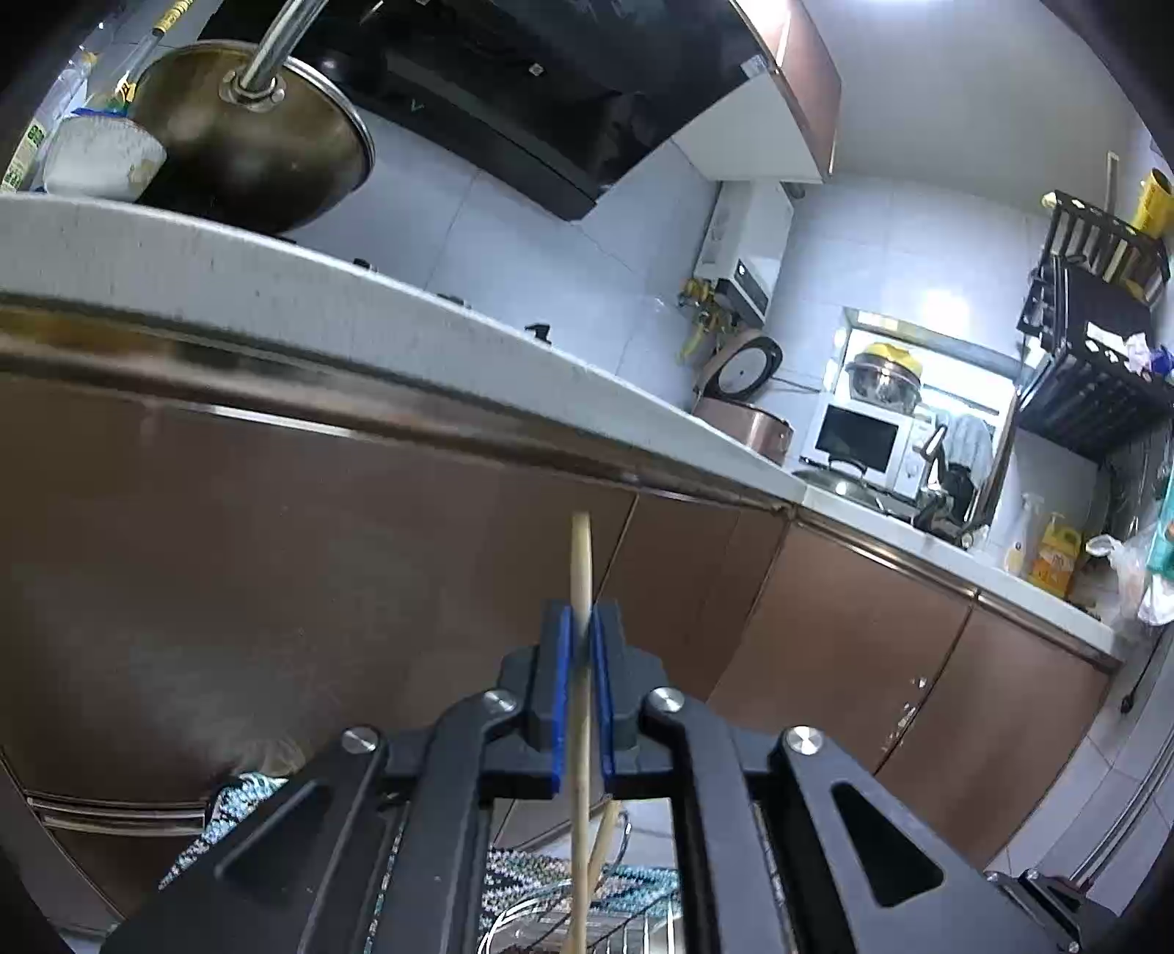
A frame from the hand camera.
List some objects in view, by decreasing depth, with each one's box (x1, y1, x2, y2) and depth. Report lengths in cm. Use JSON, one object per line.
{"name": "metal pot", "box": [845, 353, 921, 415], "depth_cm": 120.1}
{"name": "white microwave", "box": [801, 392, 935, 501], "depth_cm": 116.2}
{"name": "white water heater", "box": [694, 180, 794, 327], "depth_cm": 115.7}

